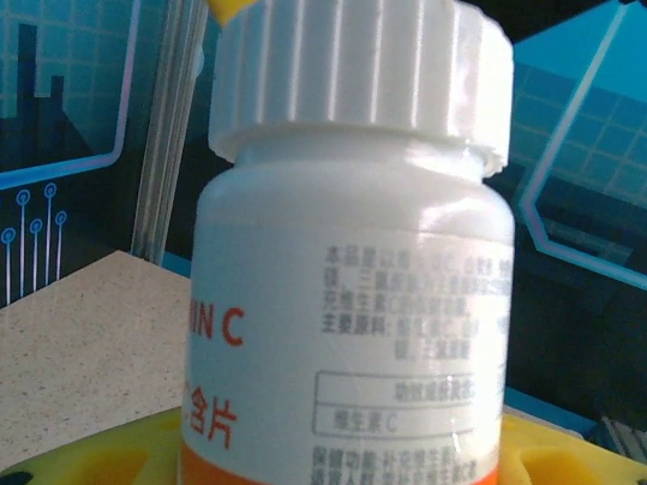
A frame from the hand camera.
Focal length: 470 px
What distance is the point at (x=525, y=126) from the camera at?
(A) 57.4 centimeters
(B) 28.2 centimeters
(C) 19.8 centimeters
(D) 40.3 centimeters
(A) 57.4 centimeters
Depth ordering question: the point at (x=161, y=83) in front of the point at (x=217, y=342) relative to the camera?
(A) Yes
(B) No
(B) No
How much is the distance from the point at (x=537, y=389) to the point at (x=179, y=126)?
(A) 103.4 centimeters
(B) 63.7 centimeters
(B) 63.7 centimeters
Answer this for the image: the point at (x=611, y=448) closer to the camera than the point at (x=233, y=425)?
(A) Yes
(B) No
(B) No
Find the depth of the point at (x=179, y=126).
(A) 66.9 centimeters
(B) 114.6 centimeters
(C) 39.1 centimeters
(D) 196.3 centimeters
(A) 66.9 centimeters
How far does the point at (x=537, y=389) lie from the point of view of this shot?
(A) 23.0 centimeters
(B) 39.1 centimeters
(C) 66.5 centimeters
(C) 66.5 centimeters
Give me the direct distance from the point at (x=233, y=425) to the point at (x=161, y=83).
(A) 66.6 centimeters
(B) 35.3 centimeters
(A) 66.6 centimeters
